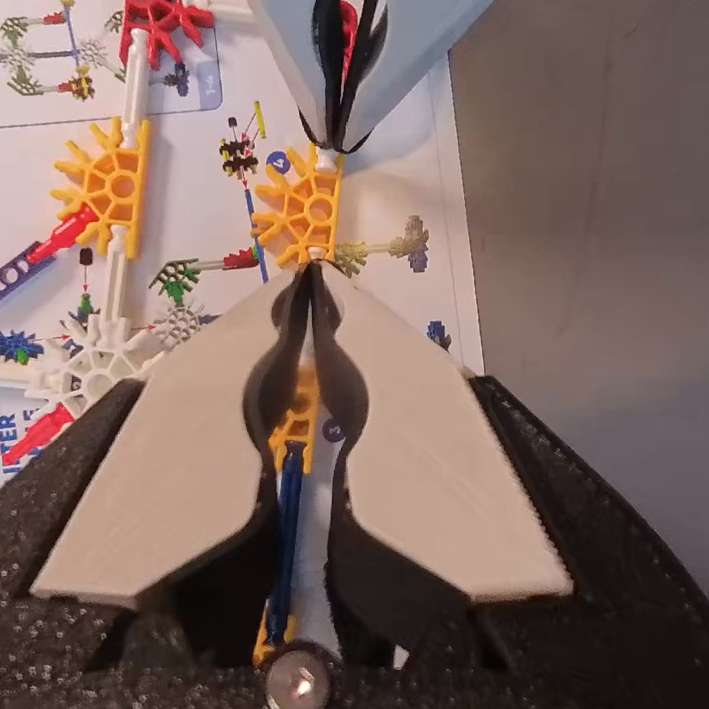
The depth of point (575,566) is 0.070 metres.
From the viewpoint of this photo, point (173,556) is 0.067 metres away.
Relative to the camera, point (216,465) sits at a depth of 0.079 metres.
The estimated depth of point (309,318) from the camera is 0.147 metres.
